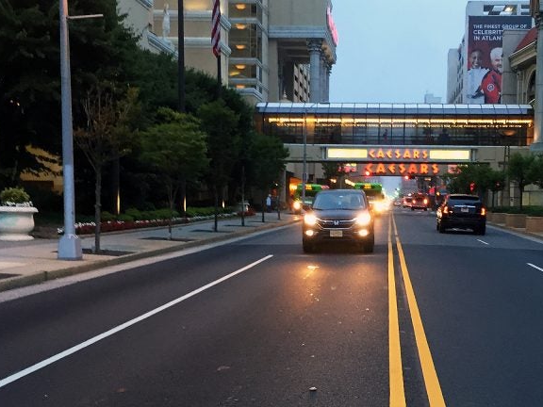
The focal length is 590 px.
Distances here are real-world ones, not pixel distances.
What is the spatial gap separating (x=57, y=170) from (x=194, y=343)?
98.0ft

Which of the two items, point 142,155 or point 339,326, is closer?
point 339,326

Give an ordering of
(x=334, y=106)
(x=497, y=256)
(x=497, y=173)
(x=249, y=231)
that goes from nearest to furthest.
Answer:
1. (x=497, y=256)
2. (x=249, y=231)
3. (x=497, y=173)
4. (x=334, y=106)

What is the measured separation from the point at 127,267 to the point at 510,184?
5095 cm

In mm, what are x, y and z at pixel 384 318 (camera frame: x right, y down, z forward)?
(1486, 1523, 7758)

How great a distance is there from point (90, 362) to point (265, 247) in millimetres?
13252

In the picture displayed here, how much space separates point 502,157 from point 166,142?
50.4 meters

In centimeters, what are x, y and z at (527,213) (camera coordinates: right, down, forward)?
(1404, 54, 3182)

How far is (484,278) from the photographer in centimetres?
1171

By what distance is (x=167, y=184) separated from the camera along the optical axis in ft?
104

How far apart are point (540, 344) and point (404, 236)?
59.8 feet

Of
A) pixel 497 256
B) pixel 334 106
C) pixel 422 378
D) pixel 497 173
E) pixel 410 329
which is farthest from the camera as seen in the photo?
pixel 334 106

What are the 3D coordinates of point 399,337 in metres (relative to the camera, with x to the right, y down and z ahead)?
(1.47, 1.54, 6.74)

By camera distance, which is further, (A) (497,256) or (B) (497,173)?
(B) (497,173)

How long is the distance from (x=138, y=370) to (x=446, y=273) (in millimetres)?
8302

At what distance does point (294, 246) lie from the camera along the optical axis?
1927cm

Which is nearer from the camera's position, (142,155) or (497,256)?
(497,256)

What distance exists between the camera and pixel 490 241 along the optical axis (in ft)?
73.1

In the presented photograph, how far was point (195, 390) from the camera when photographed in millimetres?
5050

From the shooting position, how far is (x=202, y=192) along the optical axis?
5138 cm

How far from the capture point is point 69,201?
568 inches

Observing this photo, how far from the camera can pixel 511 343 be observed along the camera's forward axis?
21.4 ft

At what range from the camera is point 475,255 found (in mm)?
16363
